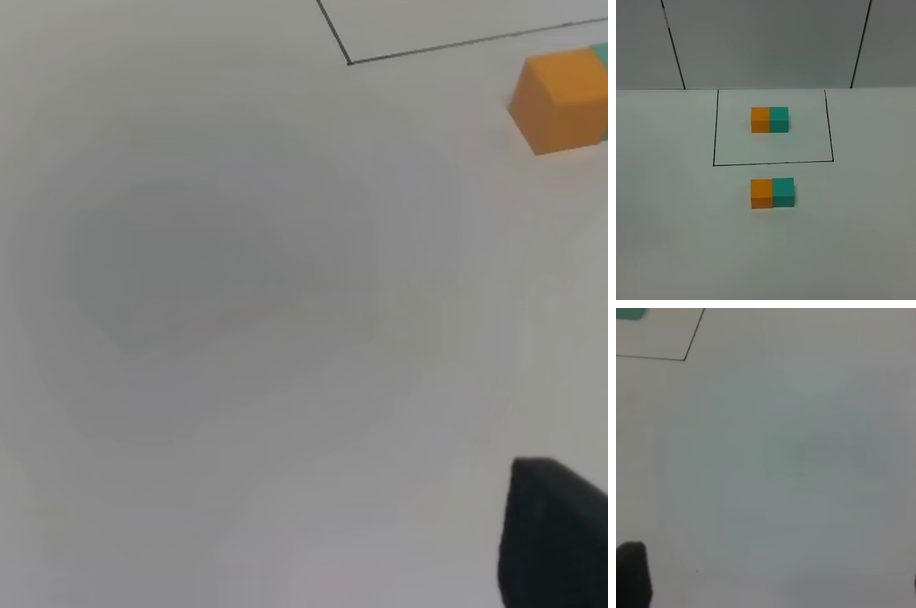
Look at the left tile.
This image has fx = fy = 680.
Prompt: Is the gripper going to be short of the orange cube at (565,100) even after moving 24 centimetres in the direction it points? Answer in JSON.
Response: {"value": true}

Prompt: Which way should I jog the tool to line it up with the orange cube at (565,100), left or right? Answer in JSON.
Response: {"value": "right"}

